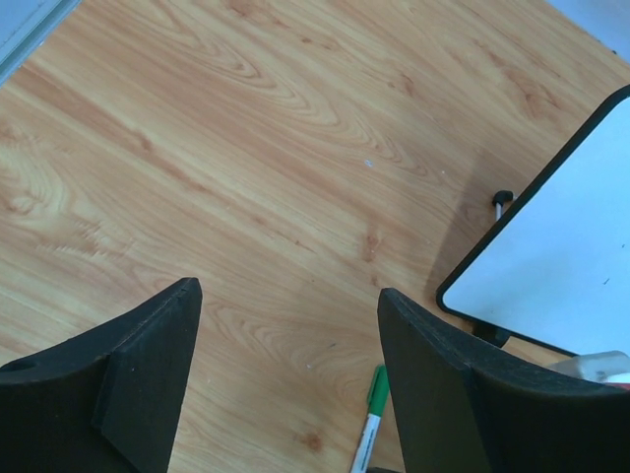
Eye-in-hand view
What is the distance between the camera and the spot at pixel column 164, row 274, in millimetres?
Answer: It's about 320 mm away.
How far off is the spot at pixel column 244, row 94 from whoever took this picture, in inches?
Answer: Close to 15.0 in.
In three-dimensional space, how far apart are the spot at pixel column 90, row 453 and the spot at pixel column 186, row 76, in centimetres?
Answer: That's roughly 35.3 cm.
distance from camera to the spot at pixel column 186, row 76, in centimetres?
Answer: Roughly 36.5 cm.
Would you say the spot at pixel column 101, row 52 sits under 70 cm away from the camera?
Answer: Yes
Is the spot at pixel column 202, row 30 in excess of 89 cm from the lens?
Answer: No
